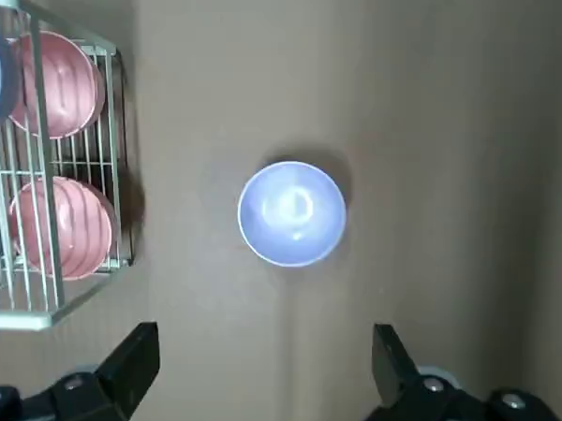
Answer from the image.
Question: At which pixel can you see a bowl, and how far away, in meters?
Answer: x=291, y=212, 0.510 meters

Question: Is the spot at pixel x=189, y=396 farther from the camera than the spot at pixel x=178, y=125?
Answer: yes

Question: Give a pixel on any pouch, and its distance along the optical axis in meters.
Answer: The camera can't see the pouch from here.

